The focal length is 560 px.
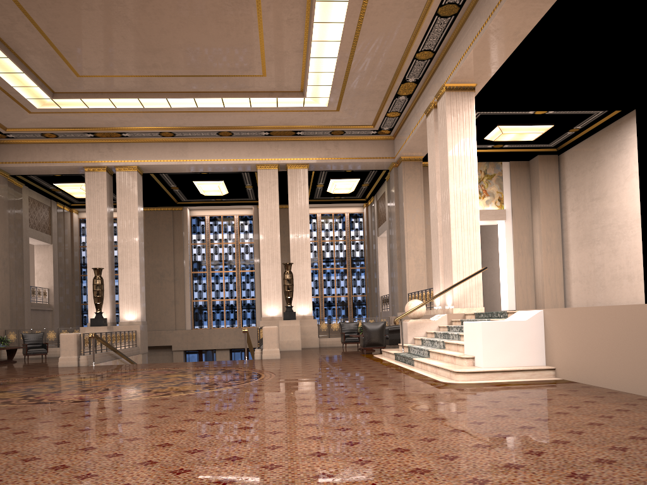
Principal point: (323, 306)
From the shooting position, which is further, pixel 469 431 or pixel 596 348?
pixel 596 348

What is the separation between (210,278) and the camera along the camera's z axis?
2622cm

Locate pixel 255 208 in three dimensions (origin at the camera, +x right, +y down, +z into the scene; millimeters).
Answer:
(-3160, -4574, 25894)

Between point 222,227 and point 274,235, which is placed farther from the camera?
point 222,227

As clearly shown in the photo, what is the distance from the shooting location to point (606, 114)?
52.0ft

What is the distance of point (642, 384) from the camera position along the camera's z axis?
5.88 m

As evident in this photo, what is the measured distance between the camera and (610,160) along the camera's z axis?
53.5 ft

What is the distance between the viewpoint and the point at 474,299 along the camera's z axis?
12981mm

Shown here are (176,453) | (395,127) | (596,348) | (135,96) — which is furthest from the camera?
(395,127)

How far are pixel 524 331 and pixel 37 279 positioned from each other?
21210mm

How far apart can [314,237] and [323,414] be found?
21.7 meters

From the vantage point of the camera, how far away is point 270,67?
14285 millimetres

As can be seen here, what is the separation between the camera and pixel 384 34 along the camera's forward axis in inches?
494

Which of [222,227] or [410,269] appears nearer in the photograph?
[410,269]

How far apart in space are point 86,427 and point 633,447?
4.47 meters

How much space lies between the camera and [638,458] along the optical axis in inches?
134

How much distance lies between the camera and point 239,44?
13033 mm

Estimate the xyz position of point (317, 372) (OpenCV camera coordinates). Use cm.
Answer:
(-10, 116, 970)

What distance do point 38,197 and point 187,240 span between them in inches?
248

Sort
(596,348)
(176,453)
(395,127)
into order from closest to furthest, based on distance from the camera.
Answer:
(176,453) → (596,348) → (395,127)

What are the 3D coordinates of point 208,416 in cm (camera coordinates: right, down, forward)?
(-114, 109, 549)

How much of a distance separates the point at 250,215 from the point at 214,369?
16.1 m

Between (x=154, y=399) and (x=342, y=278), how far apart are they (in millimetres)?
20149
